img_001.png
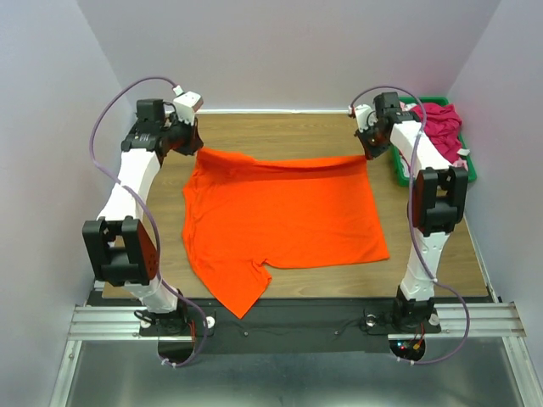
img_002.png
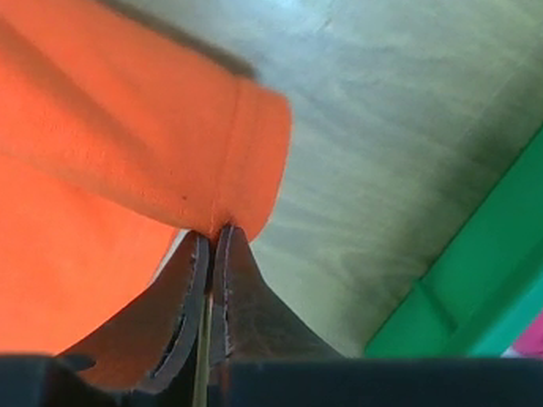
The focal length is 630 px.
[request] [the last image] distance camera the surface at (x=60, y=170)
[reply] roughly 7.6 in
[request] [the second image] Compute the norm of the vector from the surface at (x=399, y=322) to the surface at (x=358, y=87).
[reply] roughly 4.0 in
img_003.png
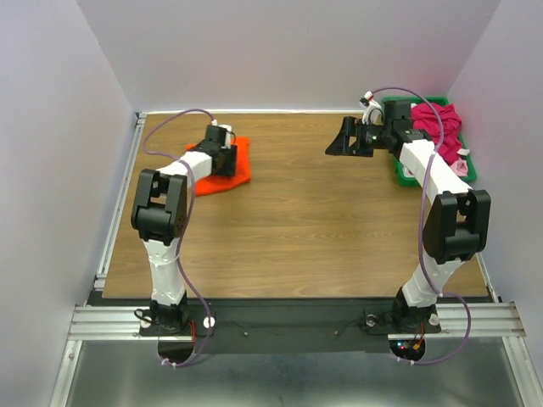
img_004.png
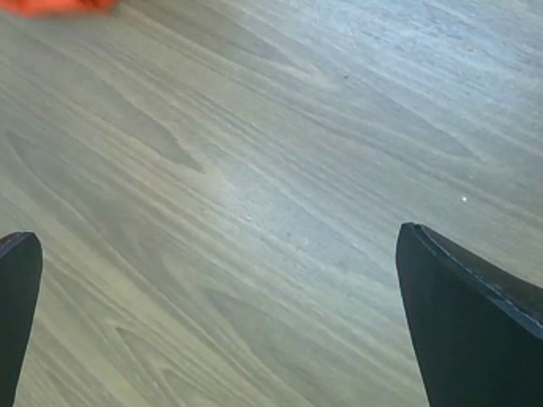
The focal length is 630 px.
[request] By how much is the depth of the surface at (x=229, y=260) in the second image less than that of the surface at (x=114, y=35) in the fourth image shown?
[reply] 11.0 in
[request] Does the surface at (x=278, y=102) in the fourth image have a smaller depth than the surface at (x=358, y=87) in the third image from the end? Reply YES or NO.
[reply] NO
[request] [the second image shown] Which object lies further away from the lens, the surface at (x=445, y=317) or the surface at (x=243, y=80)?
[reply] the surface at (x=445, y=317)
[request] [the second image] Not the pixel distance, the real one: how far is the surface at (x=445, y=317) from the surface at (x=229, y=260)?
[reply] roughly 5.8 in
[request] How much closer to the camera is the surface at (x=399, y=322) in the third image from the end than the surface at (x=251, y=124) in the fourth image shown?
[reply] 3.2 in
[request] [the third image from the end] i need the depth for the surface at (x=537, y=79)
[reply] roughly 9.4 in
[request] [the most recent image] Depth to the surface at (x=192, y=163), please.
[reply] roughly 14.7 in
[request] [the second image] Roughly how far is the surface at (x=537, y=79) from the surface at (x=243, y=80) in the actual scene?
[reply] roughly 4.5 in
